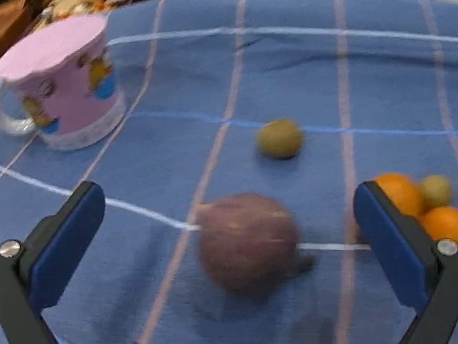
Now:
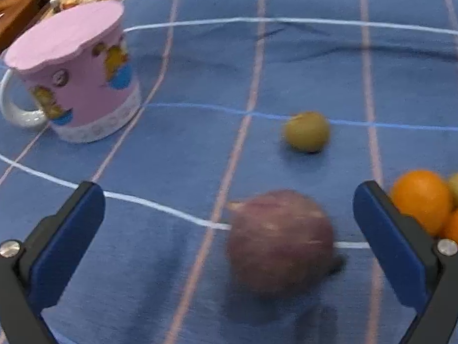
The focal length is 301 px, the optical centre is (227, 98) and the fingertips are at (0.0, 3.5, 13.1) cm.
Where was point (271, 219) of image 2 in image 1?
[234, 219]
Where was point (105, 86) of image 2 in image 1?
[90, 96]
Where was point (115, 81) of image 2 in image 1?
[99, 91]
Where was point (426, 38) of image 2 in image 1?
[404, 44]
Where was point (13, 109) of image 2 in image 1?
[4, 118]
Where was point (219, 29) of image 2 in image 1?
[200, 40]
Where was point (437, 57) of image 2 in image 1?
[415, 63]
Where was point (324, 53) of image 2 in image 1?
[302, 62]
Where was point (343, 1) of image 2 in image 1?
[322, 10]
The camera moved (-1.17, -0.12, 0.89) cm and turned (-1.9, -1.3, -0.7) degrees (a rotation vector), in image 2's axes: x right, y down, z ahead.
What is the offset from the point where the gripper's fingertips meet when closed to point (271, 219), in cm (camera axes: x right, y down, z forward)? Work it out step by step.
Match in image 1: (234, 219)
Lens distortion: too large to triangulate
Depth: about 10.6 cm
Right of the camera: about 1.7 cm
Down from the camera: about 4.5 cm
From the fingertips = (right, down, depth) - fingertips = (1.7, 4.5, 10.6) - (0.0, 3.5, 13.1) = (1.7, 1.0, -2.5) cm
Between the fingers? maybe
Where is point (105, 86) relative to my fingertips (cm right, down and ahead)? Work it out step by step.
Match in image 1: (90, 96)
Lens distortion: too large to triangulate
Depth: about 20.2 cm
Right of the camera: about -8.7 cm
Down from the camera: about -0.9 cm
From the fingertips = (right, down, depth) - fingertips = (-8.7, -0.9, 20.2) - (0.0, 3.5, 13.1) = (-8.7, -4.4, 7.1) cm
Between the fingers? no
